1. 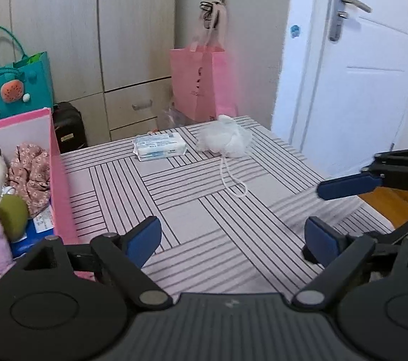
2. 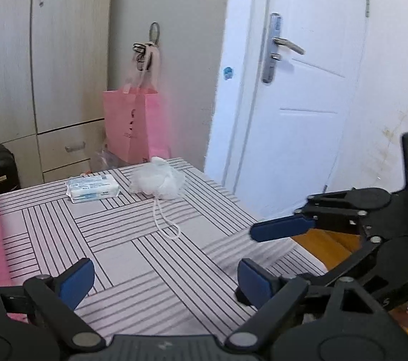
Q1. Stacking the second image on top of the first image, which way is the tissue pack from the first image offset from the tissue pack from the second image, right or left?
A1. right

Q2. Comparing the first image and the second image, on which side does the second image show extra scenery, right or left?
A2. right

